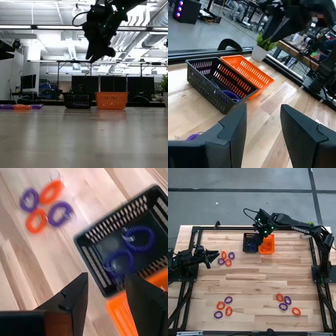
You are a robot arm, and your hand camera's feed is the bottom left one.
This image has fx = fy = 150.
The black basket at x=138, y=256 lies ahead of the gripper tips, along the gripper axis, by 15 centimetres.
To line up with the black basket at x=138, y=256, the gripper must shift right.
